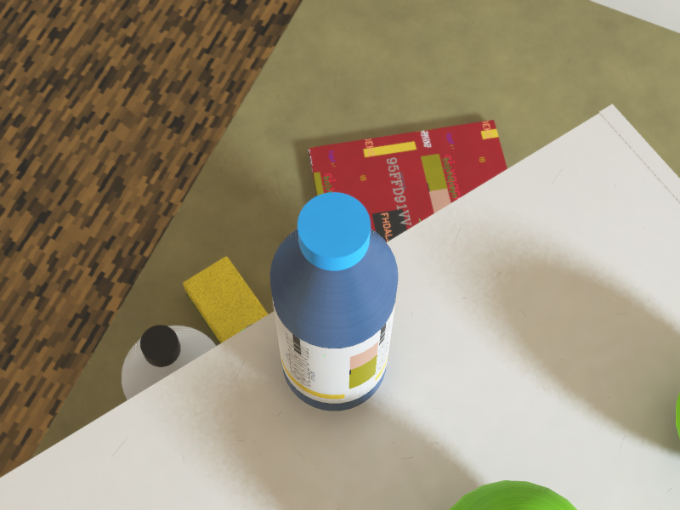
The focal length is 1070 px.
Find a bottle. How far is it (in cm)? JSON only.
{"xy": [334, 303], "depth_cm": 46.0}
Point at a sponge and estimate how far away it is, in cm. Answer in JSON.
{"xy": [223, 299], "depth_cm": 115.9}
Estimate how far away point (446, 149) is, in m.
1.25
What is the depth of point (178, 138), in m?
2.06
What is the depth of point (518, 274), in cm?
61.6
